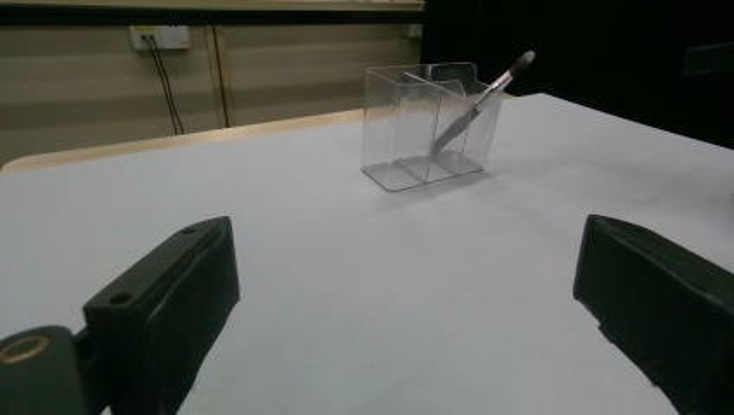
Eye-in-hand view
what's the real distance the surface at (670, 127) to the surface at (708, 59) 62.2cm
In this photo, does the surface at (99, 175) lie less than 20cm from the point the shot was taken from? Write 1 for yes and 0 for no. 0
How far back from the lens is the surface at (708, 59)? 33.5cm
